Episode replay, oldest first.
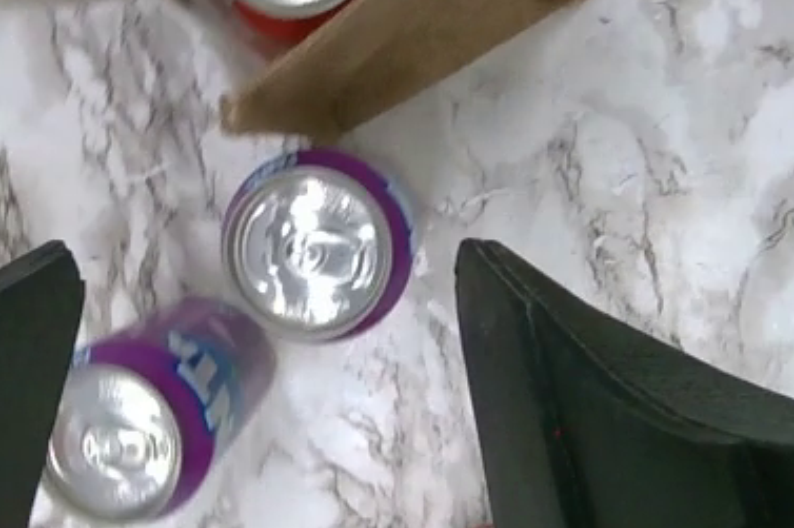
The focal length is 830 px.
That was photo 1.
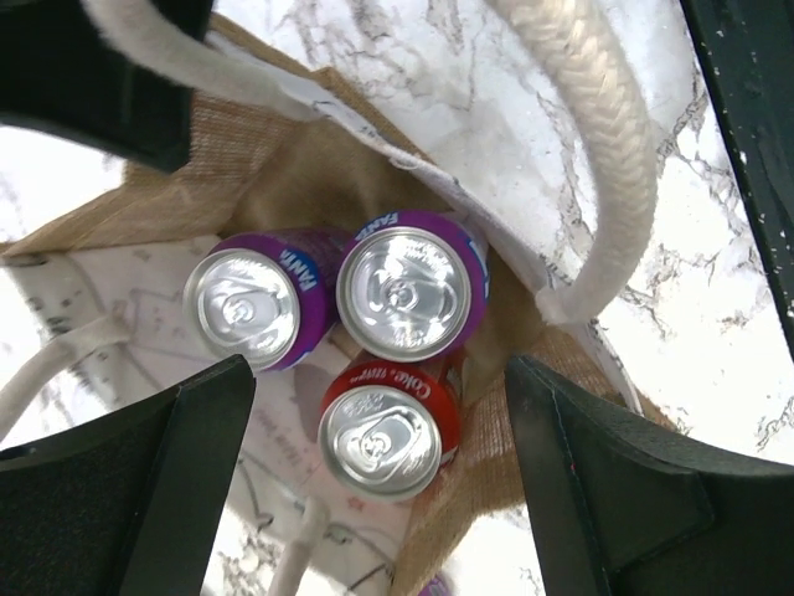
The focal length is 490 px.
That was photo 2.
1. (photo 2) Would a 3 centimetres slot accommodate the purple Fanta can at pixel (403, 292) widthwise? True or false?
False
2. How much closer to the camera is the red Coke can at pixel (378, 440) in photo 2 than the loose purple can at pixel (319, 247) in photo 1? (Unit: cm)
6 centimetres
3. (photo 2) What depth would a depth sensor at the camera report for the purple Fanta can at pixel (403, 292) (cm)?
Approx. 19 centimetres
